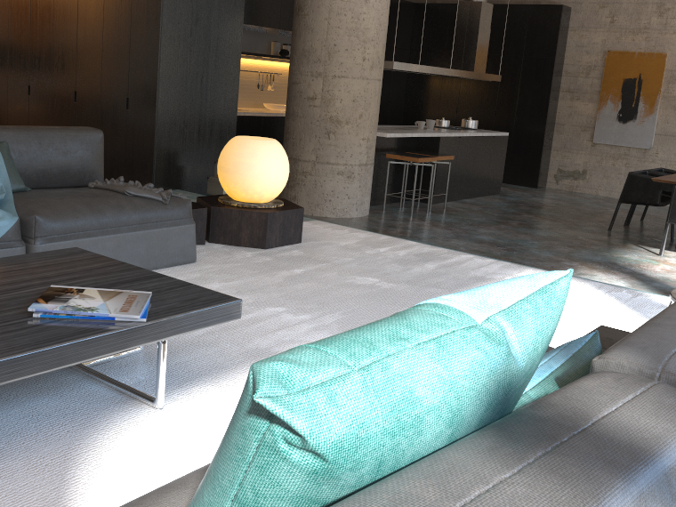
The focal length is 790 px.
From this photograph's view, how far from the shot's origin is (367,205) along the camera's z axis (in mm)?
9180

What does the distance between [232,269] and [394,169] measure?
6.21 m

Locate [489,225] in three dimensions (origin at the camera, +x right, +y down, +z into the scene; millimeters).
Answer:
(1768, -330, 9297)

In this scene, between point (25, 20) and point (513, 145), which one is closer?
point (25, 20)

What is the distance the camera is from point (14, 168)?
12.4 ft

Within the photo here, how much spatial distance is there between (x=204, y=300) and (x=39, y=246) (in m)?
1.31

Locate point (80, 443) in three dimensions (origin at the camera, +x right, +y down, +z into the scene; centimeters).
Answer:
(-71, 53, 217)

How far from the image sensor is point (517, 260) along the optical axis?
295 inches

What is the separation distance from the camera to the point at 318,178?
8.75 meters

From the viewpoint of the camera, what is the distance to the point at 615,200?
12.8 meters

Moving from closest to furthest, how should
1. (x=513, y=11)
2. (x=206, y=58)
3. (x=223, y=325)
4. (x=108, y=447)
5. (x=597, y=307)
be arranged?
1. (x=108, y=447)
2. (x=223, y=325)
3. (x=597, y=307)
4. (x=206, y=58)
5. (x=513, y=11)

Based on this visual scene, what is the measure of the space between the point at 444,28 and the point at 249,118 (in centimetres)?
470

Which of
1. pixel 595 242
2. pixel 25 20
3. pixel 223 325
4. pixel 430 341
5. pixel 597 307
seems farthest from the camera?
pixel 595 242

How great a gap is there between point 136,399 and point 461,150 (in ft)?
29.3

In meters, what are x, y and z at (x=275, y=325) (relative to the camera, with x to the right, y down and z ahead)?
(-0.27, 0.31, 3.40)

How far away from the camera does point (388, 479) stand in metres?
0.79

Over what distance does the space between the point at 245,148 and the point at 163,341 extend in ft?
8.55

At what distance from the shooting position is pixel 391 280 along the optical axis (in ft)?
14.2

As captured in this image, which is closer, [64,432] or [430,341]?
[430,341]

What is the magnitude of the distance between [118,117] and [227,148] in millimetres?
2296

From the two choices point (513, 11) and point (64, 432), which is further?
point (513, 11)

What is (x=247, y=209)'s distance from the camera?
480 cm

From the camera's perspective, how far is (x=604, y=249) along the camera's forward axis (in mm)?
8453
